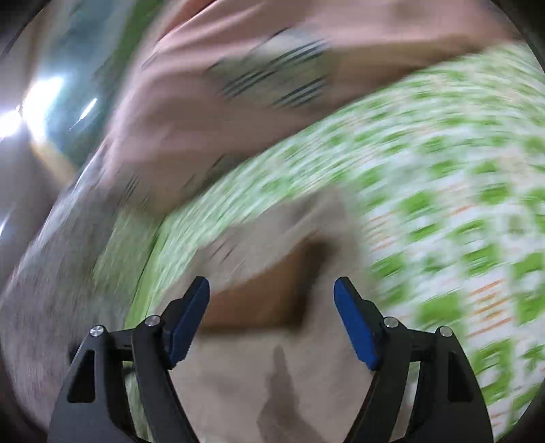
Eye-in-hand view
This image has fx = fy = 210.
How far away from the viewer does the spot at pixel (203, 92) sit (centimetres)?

It's 32.5 centimetres away.

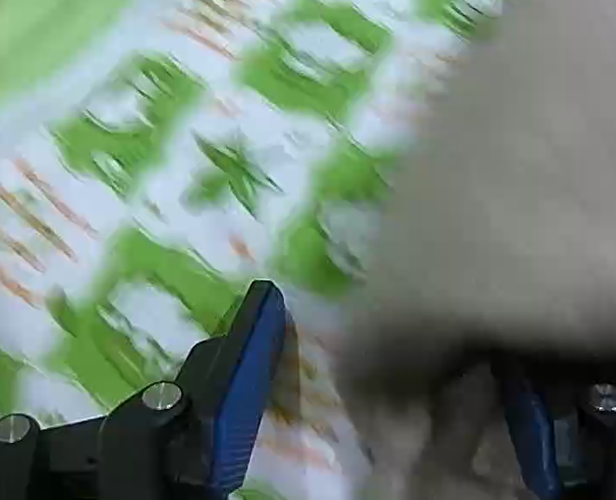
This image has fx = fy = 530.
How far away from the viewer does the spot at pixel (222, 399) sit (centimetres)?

It's 8.9 centimetres away.

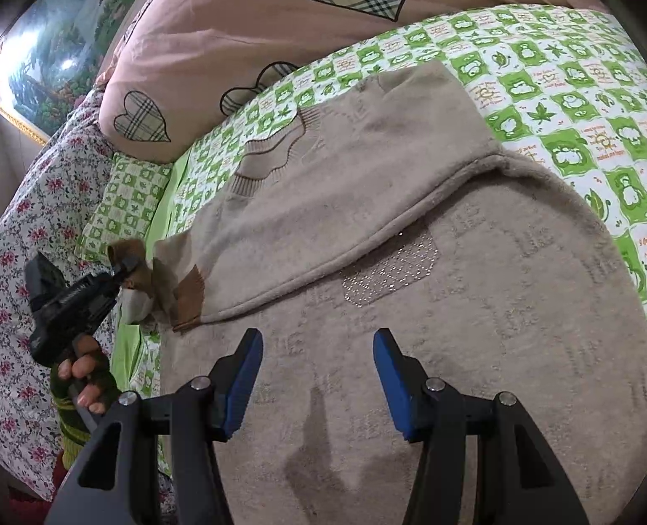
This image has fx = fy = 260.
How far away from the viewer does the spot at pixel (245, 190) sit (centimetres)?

It's 30.6 centimetres away.

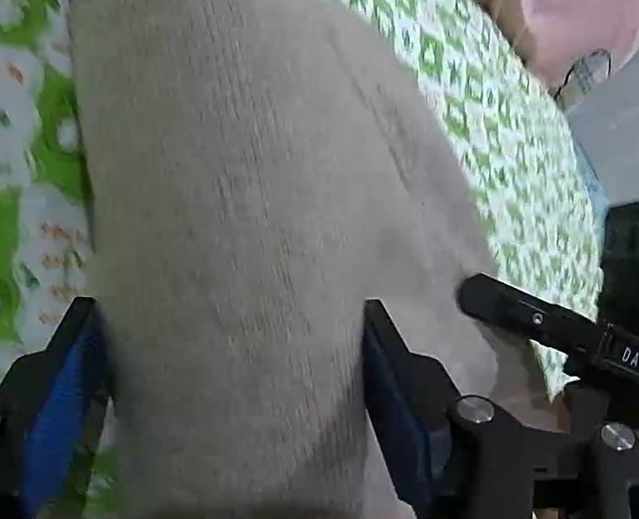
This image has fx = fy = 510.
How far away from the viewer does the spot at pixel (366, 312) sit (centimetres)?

It's 12.4 centimetres away.

